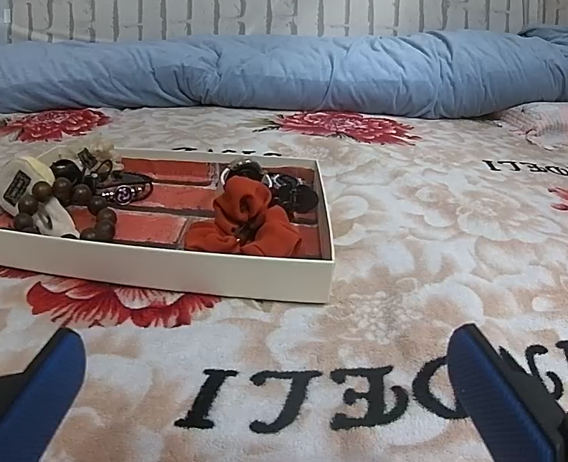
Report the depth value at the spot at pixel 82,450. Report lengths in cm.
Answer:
17.4 cm
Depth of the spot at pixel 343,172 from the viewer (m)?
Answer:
0.547 m
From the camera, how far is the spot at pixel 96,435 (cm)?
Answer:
18.5 cm
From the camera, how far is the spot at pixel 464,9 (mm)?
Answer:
1224 mm
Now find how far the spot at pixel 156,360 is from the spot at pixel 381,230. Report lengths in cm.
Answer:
24.4 cm
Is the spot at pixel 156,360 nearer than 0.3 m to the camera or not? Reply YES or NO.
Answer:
YES
